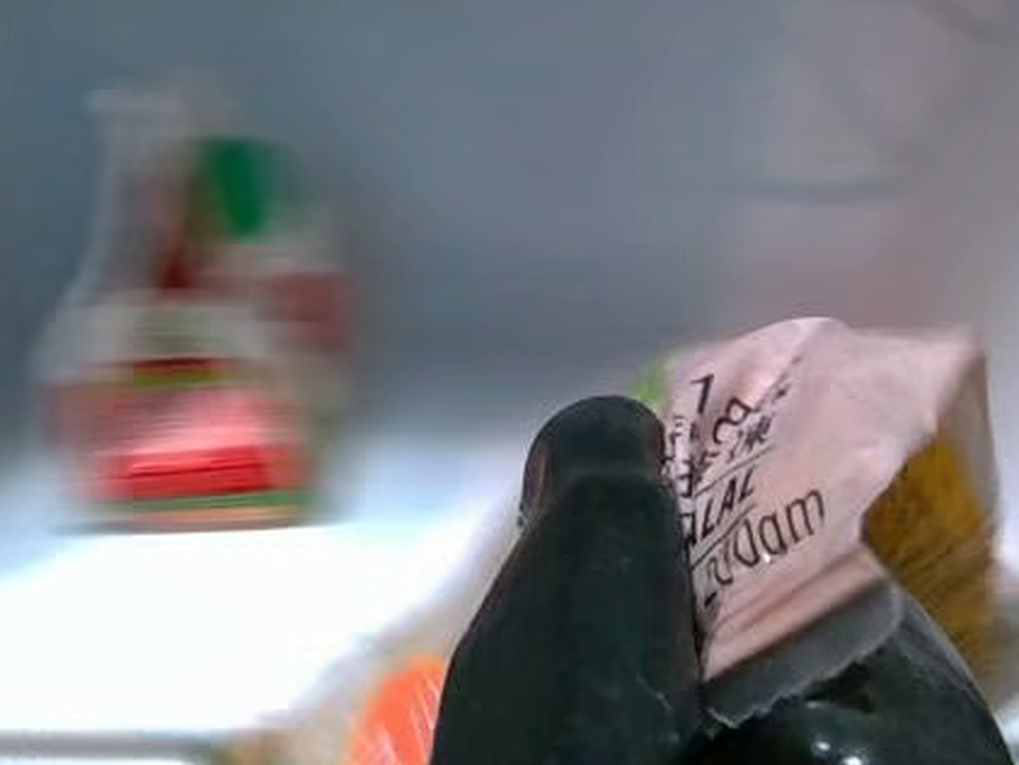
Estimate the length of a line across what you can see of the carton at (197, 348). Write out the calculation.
Physical size ≈ 11.5 cm
Endpoints: (156, 531), (246, 137)
Size in pixels = sqrt((246 - 156)^2 + (531 - 137)^2) = 404 px
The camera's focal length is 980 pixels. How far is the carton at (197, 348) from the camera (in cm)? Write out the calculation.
Distance = focal length * physical size / size in pixels = 980 * 11.5 / 404 = 27.9 cm
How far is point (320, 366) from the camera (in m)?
0.279
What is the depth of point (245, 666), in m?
0.244
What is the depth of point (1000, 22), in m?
0.304
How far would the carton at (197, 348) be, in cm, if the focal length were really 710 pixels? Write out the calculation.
Distance = focal length * physical size / size in pixels = 710 * 11.5 / 404 = 20.2 cm
